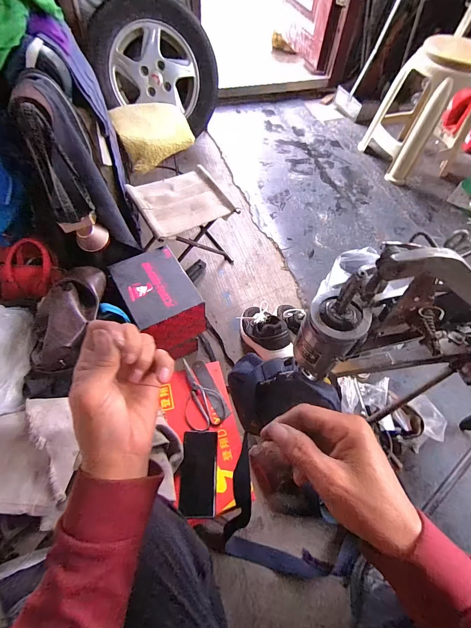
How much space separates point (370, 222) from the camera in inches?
47.73

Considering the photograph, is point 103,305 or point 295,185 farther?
point 295,185

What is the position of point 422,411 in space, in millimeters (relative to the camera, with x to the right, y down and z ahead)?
(481, 251, 779)

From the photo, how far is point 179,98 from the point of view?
46.57 inches

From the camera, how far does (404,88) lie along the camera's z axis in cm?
153.7

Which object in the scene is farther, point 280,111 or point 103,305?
point 280,111

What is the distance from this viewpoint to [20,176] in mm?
667

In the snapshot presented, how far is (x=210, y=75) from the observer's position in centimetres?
116.9

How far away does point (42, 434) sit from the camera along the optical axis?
529 millimetres

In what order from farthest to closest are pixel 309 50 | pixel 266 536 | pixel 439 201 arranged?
pixel 309 50
pixel 439 201
pixel 266 536

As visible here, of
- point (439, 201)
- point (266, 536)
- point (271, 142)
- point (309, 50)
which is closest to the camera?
point (266, 536)

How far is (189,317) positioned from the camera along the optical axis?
2.378ft

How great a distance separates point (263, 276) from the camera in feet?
3.403

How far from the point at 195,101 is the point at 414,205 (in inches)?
38.90

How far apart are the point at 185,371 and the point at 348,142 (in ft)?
4.524

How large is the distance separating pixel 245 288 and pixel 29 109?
26.64 inches

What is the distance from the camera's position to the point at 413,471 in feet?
2.444

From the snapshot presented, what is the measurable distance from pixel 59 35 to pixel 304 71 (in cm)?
169.2

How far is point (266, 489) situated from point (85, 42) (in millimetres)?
1522

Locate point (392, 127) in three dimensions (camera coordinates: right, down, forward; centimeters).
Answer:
(74.2, -88.0, 143.2)

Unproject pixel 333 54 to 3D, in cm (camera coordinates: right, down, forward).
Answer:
(48.6, -127.9, 149.4)

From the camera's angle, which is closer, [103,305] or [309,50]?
[103,305]

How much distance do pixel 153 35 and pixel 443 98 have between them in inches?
41.33
